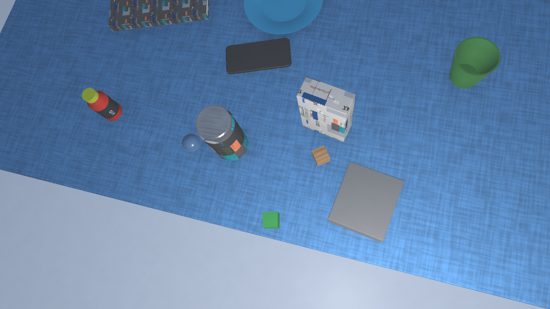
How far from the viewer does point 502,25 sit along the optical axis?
85.3 centimetres

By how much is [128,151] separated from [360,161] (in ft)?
1.681

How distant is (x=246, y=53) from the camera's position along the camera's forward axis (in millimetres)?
913

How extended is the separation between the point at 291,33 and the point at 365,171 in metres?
0.379

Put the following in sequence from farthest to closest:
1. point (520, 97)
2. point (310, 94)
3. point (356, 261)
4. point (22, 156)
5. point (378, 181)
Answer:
point (356, 261) > point (22, 156) > point (520, 97) > point (378, 181) > point (310, 94)

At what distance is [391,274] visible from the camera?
1608 mm

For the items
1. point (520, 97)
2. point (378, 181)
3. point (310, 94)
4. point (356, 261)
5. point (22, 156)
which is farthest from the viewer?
point (356, 261)

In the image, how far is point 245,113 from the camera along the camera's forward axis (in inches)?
34.69

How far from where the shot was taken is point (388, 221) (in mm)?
726

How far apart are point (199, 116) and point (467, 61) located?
563 mm

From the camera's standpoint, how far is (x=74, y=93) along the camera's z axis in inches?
37.74

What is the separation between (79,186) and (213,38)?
45.6 cm

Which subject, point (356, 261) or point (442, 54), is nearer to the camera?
point (442, 54)

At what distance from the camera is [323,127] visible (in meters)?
0.804

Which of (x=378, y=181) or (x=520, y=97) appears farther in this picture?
(x=520, y=97)

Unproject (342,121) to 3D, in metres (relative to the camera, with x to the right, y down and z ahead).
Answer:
(0.123, -0.060, 0.722)

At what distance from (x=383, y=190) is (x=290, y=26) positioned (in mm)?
433

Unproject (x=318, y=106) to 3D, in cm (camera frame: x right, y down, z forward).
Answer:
(7.8, -8.5, 70.6)

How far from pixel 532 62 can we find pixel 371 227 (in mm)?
491

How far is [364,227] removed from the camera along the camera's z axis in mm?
729

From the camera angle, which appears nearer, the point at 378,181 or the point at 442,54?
the point at 378,181

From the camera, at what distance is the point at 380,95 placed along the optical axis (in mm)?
848

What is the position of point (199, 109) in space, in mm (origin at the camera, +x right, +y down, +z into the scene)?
(-170, -102, 899)
